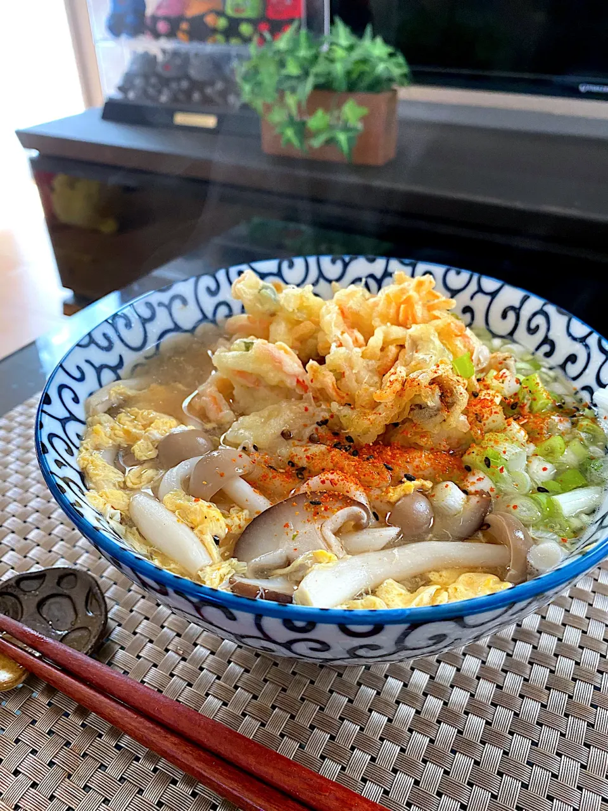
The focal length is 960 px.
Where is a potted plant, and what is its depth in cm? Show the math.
Location: (326, 94)
Edges: (237, 75), (396, 110)
Apparent size = √((396 − 237)² + (110 − 75)²) = 163 px
Actual size ≈ 16.1 cm
Depth = focal length × actual size ÷ apparent size = 960 × 16.1 ÷ 163 = 94.8 cm
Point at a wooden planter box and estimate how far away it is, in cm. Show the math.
Location: (367, 140)
Edges: (262, 140), (396, 122)
Apparent size = √((396 − 262)² + (140 − 122)²) = 135 px
Actual size ≈ 13.4 cm
Depth = focal length × actual size ÷ apparent size = 960 × 13.4 ÷ 135 = 95.3 cm
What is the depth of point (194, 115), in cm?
104.5
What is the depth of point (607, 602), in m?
0.607
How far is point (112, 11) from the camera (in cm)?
95.6
